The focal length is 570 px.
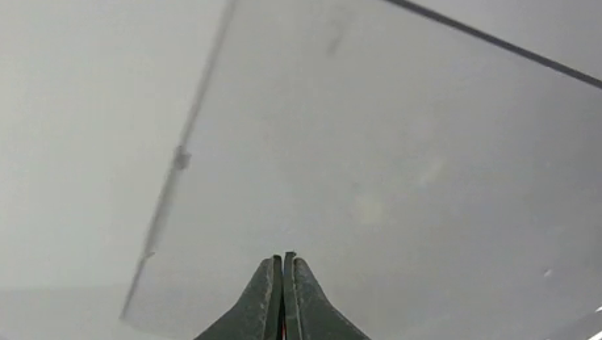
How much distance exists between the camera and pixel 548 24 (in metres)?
0.26

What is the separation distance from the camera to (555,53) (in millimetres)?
263

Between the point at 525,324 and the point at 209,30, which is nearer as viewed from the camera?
the point at 525,324

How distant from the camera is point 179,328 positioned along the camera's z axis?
52.2 cm

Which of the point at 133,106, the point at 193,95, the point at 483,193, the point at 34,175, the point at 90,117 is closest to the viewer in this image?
the point at 483,193

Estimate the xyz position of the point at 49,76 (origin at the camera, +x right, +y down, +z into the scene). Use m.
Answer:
(-0.215, -0.079, 0.484)

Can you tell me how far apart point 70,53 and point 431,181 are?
310 millimetres

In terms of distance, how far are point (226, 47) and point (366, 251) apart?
15.8cm

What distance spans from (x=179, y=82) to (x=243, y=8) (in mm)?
81

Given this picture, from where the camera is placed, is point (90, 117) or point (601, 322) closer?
point (601, 322)

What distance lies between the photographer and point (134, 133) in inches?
17.75

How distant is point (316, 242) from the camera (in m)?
0.38

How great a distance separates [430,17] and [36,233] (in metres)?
0.49

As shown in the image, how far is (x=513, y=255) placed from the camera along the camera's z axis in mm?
307

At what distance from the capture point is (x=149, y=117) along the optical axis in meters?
0.43

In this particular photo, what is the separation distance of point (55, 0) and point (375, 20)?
27.2 centimetres

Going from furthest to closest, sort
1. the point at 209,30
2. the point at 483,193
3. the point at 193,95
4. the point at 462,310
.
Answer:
the point at 193,95
the point at 209,30
the point at 462,310
the point at 483,193

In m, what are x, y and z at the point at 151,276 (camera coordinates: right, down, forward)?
(-0.137, 0.098, 0.514)

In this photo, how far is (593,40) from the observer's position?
25.3 cm

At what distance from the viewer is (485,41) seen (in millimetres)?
279

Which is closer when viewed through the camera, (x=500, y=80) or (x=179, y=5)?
(x=500, y=80)

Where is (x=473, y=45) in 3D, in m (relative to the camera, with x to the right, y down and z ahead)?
(0.084, -0.061, 0.283)
